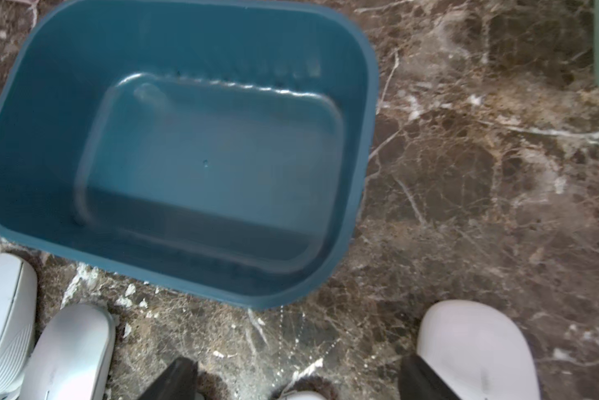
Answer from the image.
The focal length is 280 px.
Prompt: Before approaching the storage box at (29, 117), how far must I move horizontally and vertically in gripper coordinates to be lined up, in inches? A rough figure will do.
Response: It's 8 inches left and 2 inches up.

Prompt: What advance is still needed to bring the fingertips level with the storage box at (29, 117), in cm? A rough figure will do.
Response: 14 centimetres from the fingertips.

